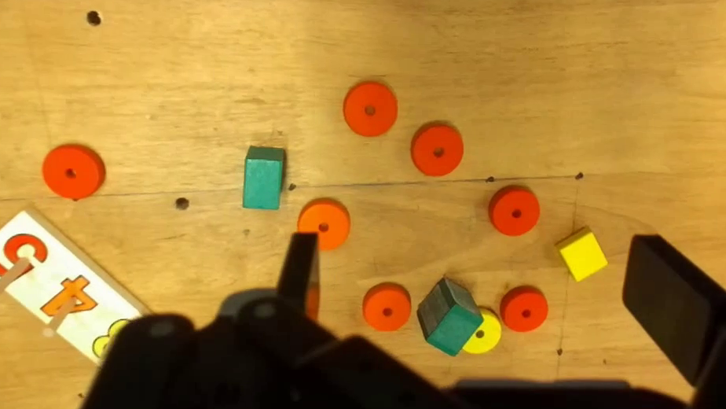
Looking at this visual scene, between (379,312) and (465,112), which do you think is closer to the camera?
(465,112)

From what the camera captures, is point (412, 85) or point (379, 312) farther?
point (379, 312)

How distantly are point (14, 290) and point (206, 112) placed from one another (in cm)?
18.4

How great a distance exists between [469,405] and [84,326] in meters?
0.403

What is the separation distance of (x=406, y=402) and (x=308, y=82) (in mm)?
321

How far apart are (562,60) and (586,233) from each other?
0.436 feet

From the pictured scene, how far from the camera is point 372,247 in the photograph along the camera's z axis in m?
0.431

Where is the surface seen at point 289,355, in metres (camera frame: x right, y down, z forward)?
(-0.013, 0.026, 0.100)

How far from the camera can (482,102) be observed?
1.311 feet

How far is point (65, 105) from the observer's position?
0.375 m

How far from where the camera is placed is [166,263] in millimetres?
421

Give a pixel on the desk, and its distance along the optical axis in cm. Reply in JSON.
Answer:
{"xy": [531, 49], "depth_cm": 39.0}

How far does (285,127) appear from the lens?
0.393 meters

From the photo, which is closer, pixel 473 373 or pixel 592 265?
pixel 592 265

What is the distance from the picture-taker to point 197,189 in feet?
1.322

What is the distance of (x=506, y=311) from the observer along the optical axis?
452 millimetres

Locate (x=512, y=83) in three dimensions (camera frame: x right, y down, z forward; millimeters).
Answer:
(104, -84, 397)

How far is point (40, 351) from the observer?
43.6cm
